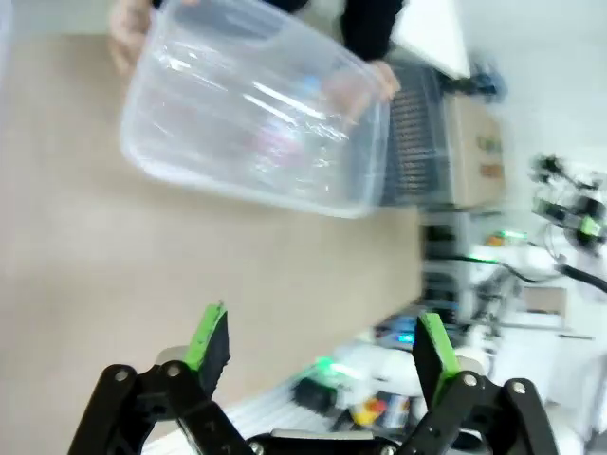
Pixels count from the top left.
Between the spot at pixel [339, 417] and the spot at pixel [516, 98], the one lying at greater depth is the spot at pixel [516, 98].
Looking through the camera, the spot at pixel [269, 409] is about 29.8 inches away.
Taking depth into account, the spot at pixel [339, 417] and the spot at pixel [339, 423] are 0.9 inches apart.
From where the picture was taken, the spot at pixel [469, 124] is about 69.0 inches away.
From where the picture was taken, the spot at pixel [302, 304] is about 25.0 inches away.
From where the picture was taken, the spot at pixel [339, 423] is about 36.3 inches away.
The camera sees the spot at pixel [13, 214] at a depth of 12.1 inches.
